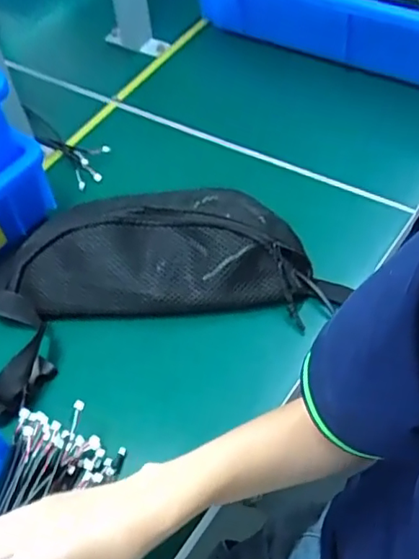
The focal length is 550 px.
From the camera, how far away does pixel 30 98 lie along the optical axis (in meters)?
0.797

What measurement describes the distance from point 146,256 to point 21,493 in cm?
23.8

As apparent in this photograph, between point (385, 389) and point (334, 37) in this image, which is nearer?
point (385, 389)

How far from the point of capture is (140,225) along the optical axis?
531 millimetres

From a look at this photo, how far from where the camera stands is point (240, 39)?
812 millimetres

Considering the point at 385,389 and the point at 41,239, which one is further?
the point at 41,239

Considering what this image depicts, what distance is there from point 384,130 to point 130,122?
31.1cm

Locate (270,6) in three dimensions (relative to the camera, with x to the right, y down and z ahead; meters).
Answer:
(0.073, -0.292, 0.738)

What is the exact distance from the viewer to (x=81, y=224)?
52.5 centimetres

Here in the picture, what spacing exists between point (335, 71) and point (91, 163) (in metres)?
0.315

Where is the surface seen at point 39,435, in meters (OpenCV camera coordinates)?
(-0.134, 0.124, 0.419)

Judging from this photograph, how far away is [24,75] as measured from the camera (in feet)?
2.617

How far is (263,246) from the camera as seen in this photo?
0.505 m

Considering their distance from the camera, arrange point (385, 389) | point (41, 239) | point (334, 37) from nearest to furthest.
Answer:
point (385, 389) < point (41, 239) < point (334, 37)

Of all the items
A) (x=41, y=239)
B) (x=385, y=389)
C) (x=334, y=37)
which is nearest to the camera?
(x=385, y=389)

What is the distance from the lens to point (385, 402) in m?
0.283

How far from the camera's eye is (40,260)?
0.522m

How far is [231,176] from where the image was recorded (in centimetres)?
68.2

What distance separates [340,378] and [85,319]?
285 mm

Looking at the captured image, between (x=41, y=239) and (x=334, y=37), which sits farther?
(x=334, y=37)

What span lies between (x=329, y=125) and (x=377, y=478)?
0.525 m

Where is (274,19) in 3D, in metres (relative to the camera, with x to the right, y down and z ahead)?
(0.078, -0.284, 0.748)

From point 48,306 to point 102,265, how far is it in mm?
63
